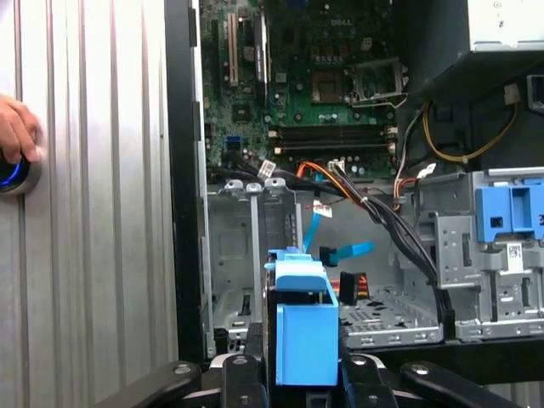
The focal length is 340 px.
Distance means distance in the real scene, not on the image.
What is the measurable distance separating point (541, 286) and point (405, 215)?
149mm

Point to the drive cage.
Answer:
(247,256)

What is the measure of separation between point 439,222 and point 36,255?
0.46 meters

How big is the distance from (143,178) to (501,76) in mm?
424

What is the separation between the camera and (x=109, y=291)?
1.402 feet

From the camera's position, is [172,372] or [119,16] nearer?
[172,372]

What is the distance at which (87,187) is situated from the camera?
42.9 cm

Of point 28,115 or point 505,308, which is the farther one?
point 28,115

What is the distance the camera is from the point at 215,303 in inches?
14.09

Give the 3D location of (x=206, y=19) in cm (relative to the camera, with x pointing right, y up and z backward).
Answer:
(-8.0, 23.5, -41.9)

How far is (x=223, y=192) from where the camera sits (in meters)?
0.29

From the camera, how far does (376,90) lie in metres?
0.42

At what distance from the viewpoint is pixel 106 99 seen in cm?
43.2

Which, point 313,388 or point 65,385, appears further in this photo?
point 65,385

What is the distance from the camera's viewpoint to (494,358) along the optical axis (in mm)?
269

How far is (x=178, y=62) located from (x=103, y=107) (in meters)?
0.22

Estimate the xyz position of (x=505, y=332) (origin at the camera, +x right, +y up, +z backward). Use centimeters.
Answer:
(19.4, -10.3, -27.6)

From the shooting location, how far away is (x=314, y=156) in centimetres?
41.5

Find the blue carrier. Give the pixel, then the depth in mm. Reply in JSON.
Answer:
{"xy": [302, 319], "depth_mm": 108}
